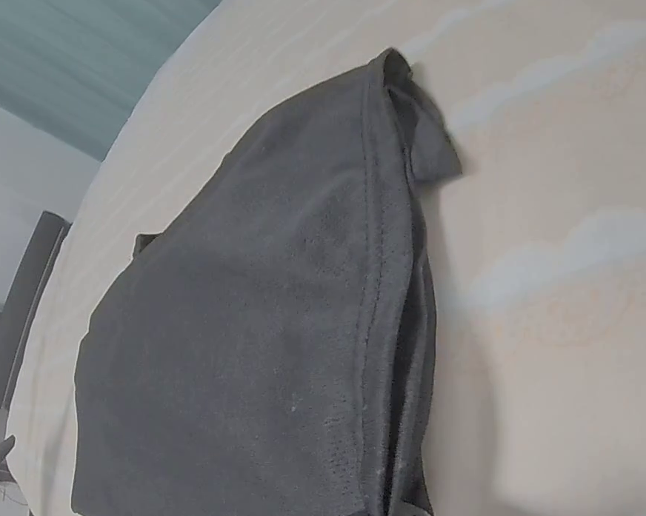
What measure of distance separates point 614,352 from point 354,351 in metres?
0.07

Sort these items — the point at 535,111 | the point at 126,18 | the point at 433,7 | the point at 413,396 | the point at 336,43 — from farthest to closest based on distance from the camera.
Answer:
the point at 126,18 → the point at 336,43 → the point at 433,7 → the point at 535,111 → the point at 413,396

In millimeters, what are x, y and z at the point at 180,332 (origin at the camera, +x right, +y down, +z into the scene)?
(-73, 36, 189)

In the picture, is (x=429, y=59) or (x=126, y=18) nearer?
(x=429, y=59)

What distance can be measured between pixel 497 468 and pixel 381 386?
0.04m

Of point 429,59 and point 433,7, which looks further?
point 433,7

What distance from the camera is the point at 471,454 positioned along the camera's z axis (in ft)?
0.28

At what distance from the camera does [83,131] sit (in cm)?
218.4

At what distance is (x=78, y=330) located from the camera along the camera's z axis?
481 millimetres

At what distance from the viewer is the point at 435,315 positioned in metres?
0.11

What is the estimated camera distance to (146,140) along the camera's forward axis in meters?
0.70

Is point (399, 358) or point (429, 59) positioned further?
point (429, 59)

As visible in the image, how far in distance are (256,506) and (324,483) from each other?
35 millimetres

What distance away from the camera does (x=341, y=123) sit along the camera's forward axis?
168mm

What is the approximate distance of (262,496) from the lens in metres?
0.12

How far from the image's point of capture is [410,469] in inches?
3.41

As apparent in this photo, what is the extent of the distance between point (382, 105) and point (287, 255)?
7.1cm

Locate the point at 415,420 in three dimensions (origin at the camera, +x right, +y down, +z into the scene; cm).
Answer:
(2.4, 4.2, 9.3)

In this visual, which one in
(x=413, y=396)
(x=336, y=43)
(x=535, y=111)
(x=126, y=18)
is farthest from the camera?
(x=126, y=18)

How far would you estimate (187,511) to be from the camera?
0.15 m

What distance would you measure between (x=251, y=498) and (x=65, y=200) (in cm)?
270.2

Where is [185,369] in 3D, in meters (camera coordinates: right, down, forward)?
(-0.067, 0.052, 0.176)

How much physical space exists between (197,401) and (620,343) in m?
0.16
